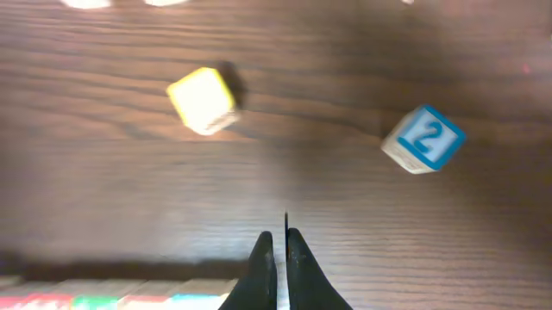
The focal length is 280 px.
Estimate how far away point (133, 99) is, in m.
0.213
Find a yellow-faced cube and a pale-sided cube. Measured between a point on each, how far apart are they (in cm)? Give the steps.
Yellow-faced cube: at (200, 95), depth ≈ 17.7 cm
Pale-sided cube: at (424, 140), depth ≈ 16.5 cm
Difference in the image plane ≈ 13.9 cm
Depth difference = 17.7 - 16.5 = 1.2 cm
Distance = sqrt(difference in the image plane^2 + depth difference^2) = sqrt(13.9^2 + 1.2^2) = 14.0 cm
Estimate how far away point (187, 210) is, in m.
0.198
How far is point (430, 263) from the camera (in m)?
0.184
